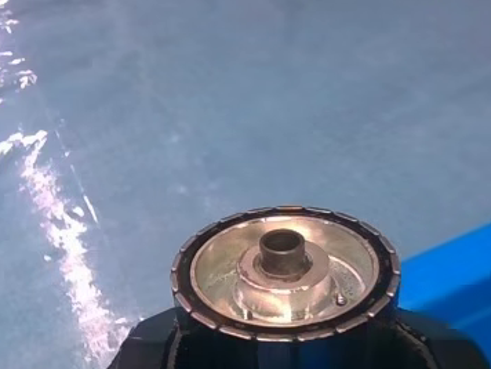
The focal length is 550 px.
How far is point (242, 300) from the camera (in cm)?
8.7
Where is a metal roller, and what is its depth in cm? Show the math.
Pixel: (284, 290)
Endpoints: (179, 319), (391, 319)
Apparent size = 391 − 179 = 212 px
Physical size ≈ 3.2 cm
Distance from the camera = focal length × physical size ÷ apparent size = 550 × 3.2 ÷ 212 = 8.3 cm
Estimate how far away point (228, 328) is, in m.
0.080
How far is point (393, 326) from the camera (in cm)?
8.6
